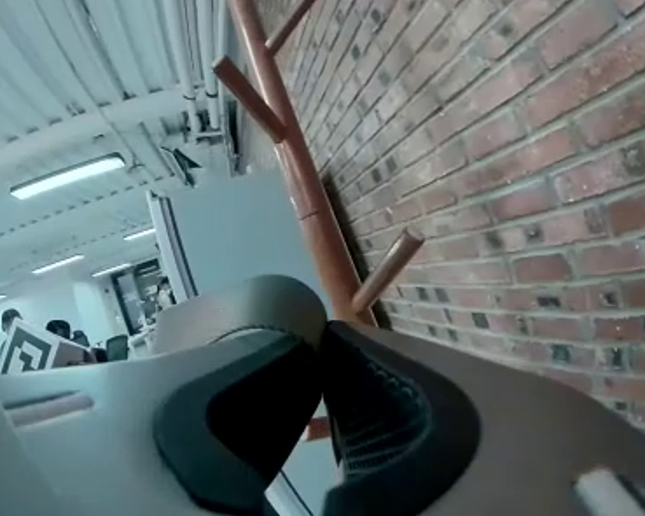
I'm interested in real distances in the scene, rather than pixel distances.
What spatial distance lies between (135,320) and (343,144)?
19.031 ft

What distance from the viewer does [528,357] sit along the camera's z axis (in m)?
0.444

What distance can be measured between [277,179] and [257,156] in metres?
1.341

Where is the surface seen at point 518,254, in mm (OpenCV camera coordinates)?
(333, 7, 389)

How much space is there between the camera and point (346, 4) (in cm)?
44.7

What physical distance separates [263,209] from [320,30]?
57.2 cm

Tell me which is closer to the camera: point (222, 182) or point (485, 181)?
point (485, 181)

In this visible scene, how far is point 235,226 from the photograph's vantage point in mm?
756

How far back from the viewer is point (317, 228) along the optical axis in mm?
227

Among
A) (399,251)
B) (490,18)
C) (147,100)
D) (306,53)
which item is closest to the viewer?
(399,251)

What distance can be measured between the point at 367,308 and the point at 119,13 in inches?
81.61

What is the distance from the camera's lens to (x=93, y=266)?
425.1 cm

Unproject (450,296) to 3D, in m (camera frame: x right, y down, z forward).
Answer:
(0.302, 0.100, 0.601)

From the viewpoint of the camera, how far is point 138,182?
10.868 ft

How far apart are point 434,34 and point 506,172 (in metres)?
0.269

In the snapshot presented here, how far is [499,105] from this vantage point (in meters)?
0.300

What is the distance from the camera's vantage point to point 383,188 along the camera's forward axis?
66.5cm

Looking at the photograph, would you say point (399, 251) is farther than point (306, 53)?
No

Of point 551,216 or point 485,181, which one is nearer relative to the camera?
point 551,216

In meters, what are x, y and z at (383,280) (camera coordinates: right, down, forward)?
(0.046, 0.018, 0.199)

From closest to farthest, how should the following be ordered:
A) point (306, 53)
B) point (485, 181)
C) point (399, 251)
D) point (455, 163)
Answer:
point (399, 251)
point (485, 181)
point (455, 163)
point (306, 53)

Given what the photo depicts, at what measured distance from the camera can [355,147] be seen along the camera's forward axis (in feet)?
2.293

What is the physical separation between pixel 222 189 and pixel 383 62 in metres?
0.569
